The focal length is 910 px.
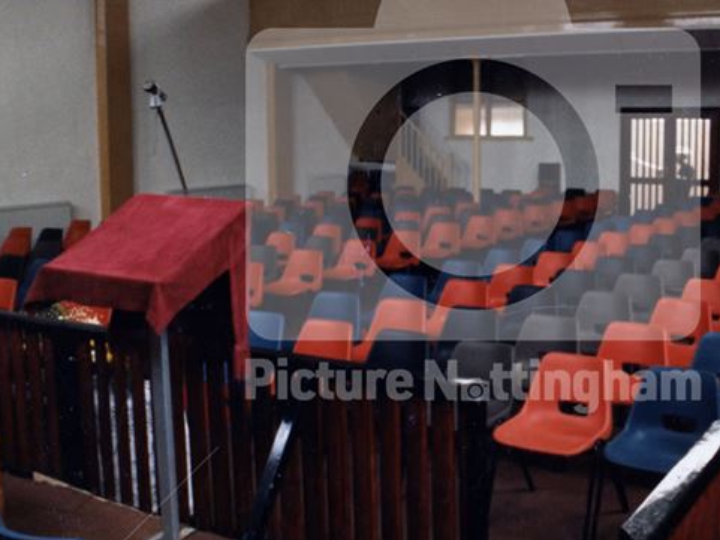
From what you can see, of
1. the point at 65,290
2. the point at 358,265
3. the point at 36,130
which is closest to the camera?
the point at 65,290

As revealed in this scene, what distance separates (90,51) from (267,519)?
34.8ft

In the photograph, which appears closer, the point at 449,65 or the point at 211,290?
the point at 211,290

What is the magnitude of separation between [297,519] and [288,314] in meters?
3.40

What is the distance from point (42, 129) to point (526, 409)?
31.7ft

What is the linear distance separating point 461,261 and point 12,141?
653 cm

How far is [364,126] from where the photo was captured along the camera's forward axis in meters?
16.5

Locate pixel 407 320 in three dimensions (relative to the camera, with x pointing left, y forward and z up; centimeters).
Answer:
(-28, 524, -29)

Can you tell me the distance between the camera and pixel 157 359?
3.50 meters

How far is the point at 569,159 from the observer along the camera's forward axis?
16.0 m

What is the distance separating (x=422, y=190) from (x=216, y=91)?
12.4ft

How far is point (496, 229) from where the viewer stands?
986 centimetres

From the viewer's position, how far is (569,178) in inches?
628

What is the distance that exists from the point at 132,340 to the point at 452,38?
9.04 metres

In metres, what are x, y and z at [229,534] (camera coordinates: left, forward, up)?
(0.51, 3.91, -1.07)

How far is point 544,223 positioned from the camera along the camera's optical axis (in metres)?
11.1

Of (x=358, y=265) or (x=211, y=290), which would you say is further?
(x=358, y=265)

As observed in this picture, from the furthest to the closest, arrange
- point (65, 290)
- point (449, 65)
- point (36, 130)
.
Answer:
1. point (449, 65)
2. point (36, 130)
3. point (65, 290)

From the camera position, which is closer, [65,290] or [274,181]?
[65,290]

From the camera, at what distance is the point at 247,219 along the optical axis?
338 cm

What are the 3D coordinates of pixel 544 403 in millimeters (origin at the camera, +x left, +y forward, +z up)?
(-890, 4365, -638)

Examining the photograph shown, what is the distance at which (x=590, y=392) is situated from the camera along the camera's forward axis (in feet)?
14.0

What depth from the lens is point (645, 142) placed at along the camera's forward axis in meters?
15.2
